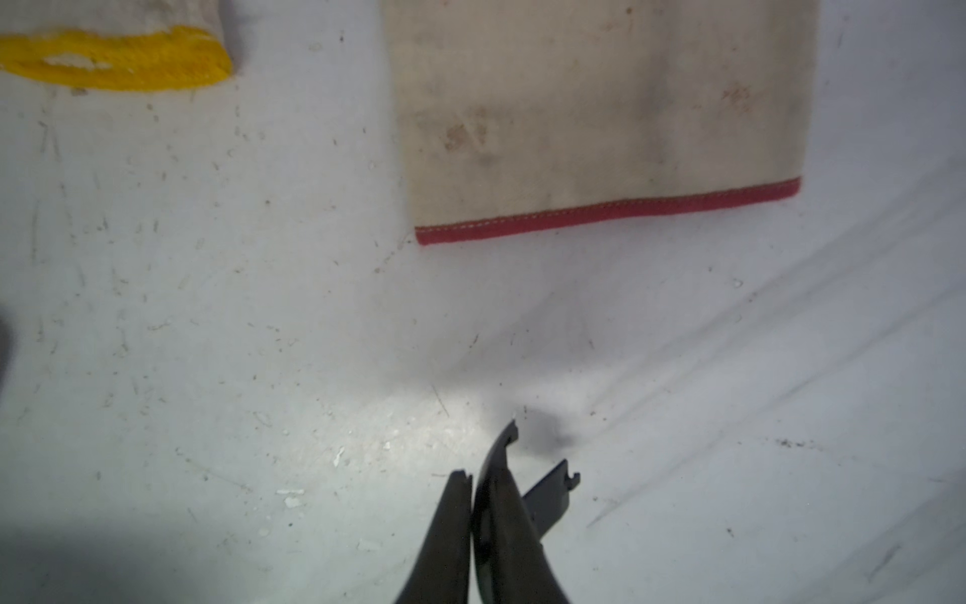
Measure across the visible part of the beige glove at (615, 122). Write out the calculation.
Physical span ≈ 13.3 cm
Opposite edges: (395, 122), (810, 122)
Apparent span = 810 - 395 = 415 px
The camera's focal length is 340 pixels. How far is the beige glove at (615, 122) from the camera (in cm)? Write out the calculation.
Depth = focal length * physical span / apparent span = 340 * 13.3 / 415 = 10.9 cm
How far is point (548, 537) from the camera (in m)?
0.145
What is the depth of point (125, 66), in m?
0.100
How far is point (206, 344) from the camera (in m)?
0.127
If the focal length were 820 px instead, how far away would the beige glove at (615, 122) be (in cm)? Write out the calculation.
Depth = focal length * physical span / apparent span = 820 * 13.3 / 415 = 26.3 cm
